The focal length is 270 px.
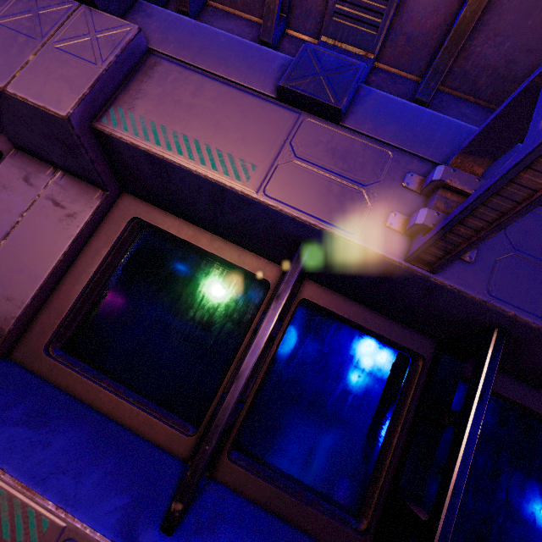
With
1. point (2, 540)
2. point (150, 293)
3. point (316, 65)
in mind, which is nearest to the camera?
point (2, 540)

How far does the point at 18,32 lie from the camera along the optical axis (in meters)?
1.64

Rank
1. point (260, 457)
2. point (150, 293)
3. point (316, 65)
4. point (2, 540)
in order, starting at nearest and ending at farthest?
point (2, 540) → point (316, 65) → point (260, 457) → point (150, 293)

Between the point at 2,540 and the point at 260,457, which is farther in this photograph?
the point at 260,457

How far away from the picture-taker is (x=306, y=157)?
1583 mm

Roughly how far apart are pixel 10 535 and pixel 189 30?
2850 mm

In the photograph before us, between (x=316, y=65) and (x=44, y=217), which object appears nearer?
(x=316, y=65)

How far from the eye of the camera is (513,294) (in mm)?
1383

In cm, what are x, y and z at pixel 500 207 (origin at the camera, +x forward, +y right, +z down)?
(99, 84, -23)

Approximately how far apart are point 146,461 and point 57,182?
200 cm

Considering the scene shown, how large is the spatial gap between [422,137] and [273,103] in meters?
0.92

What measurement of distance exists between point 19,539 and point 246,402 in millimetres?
1116

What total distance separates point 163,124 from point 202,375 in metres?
1.68

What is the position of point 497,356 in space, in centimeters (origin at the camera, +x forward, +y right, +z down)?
(144, 121, 45)

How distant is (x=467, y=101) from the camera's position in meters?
1.87

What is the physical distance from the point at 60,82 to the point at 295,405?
2472mm

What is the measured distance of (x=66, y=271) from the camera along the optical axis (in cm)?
196

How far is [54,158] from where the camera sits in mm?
1934

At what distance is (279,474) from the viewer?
179cm

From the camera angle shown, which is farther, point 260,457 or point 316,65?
point 260,457

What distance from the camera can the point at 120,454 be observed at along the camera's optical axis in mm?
1528

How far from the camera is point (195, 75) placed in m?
1.73

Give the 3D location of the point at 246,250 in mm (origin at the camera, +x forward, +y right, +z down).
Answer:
(2004, -185, -153)
